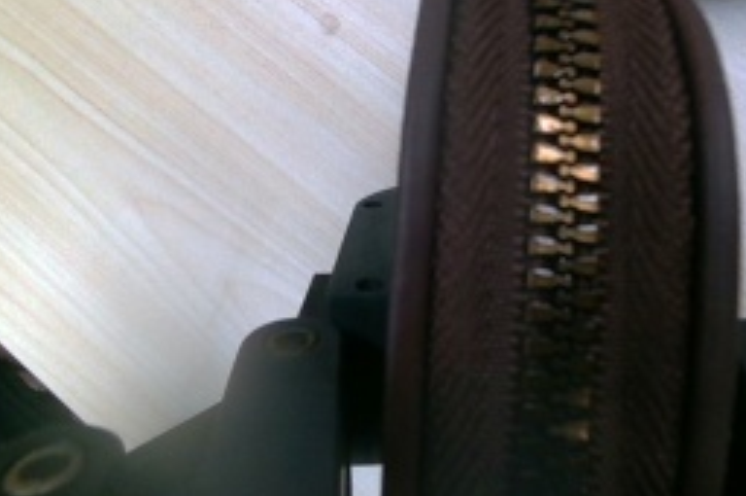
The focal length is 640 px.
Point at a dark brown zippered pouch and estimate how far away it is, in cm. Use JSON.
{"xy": [560, 325], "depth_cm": 6.1}
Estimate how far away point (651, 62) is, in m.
0.066
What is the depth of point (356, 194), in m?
0.180
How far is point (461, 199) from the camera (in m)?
0.063
